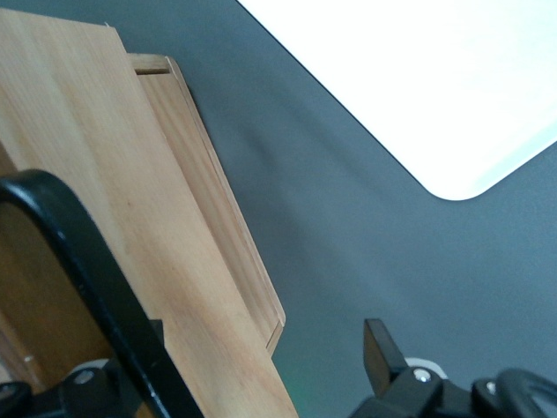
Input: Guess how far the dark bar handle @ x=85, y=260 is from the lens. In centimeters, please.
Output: 9.6 centimeters
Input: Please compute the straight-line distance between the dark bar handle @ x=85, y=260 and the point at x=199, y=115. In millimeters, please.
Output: 299 millimeters
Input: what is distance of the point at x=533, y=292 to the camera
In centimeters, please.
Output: 32.9 centimeters
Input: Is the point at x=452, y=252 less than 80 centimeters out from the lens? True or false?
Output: True
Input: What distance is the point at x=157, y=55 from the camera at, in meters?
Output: 0.335 meters
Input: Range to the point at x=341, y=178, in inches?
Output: 13.7 inches
